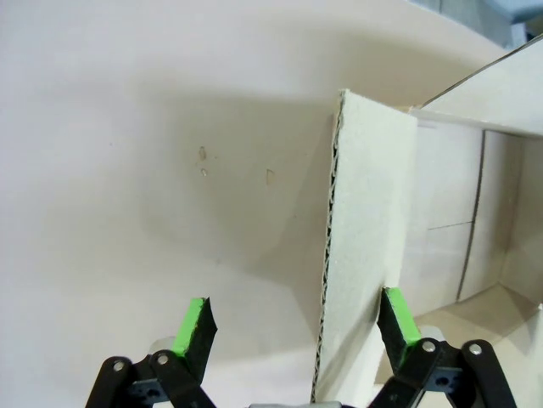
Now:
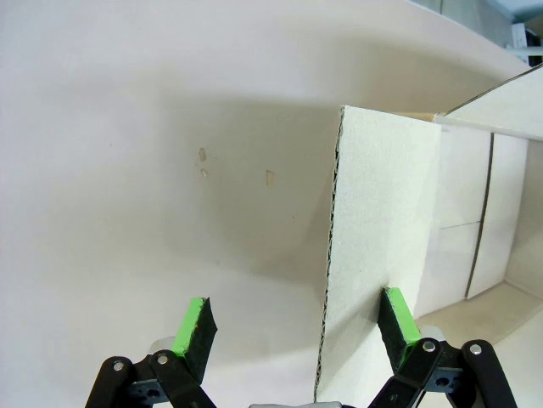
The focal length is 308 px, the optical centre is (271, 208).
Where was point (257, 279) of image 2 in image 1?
[254, 278]
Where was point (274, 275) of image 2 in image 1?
[271, 275]
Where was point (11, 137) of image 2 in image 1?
[10, 134]
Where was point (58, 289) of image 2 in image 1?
[55, 288]
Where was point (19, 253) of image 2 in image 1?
[16, 251]
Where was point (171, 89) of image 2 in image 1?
[172, 88]
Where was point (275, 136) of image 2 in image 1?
[274, 136]
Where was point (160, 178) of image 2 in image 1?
[160, 177]
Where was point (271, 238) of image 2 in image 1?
[268, 237]
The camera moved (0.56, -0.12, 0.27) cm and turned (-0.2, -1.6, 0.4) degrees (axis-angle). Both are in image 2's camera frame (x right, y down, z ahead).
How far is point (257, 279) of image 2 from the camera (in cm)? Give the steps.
In image 1: (254, 278)
Lens distortion: small
Corrected for the turn = (254, 278) rotated by (0.2, 1.6, -0.4) degrees = (263, 277)
Parallax in x = 263 − 257 = 6 px, too small to triangulate
Depth ≈ 27.7 cm
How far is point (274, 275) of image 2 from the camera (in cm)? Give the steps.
In image 1: (271, 275)
Lens distortion: small
Corrected for the turn = (271, 275) rotated by (0.2, 1.6, -0.4) degrees = (280, 274)
Parallax in x = 280 − 274 = 6 px, too small to triangulate
Depth ≈ 28.1 cm
